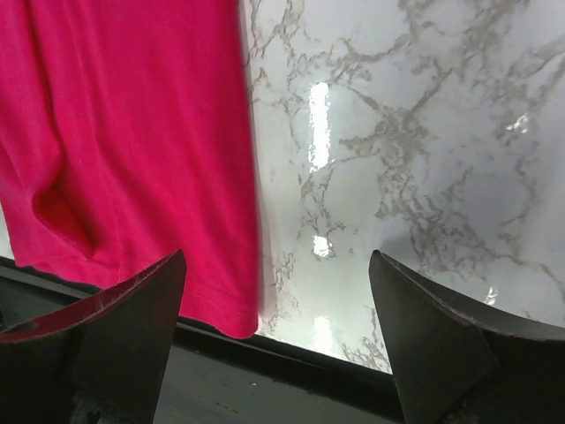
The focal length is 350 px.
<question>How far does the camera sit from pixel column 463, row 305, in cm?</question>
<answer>It's about 8.8 cm away.</answer>
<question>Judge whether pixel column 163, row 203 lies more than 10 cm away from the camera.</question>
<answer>Yes.</answer>
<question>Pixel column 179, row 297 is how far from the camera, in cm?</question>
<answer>Depth: 14.0 cm.</answer>
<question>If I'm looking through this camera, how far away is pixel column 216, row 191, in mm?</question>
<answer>It's about 176 mm away.</answer>
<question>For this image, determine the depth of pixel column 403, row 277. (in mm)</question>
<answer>Estimated at 110 mm.</answer>
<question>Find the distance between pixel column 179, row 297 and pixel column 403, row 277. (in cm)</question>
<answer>My estimate is 8.7 cm.</answer>
